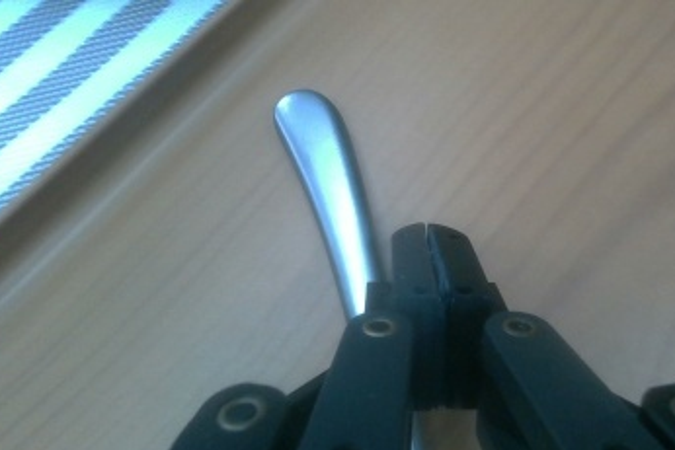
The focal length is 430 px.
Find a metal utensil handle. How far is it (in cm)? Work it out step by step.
Pixel: (326, 189)
Endpoints: (312, 208), (364, 189)
Apparent size = sqrt((364 - 312)^2 + (208 - 189)^2) = 55 px
True size: about 1.5 cm
Distance = focal length * true size / apparent size = 430 * 1.5 / 55 = 11.7 cm
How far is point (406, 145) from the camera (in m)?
0.124
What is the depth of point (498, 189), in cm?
12.1
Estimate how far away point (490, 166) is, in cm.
12.3
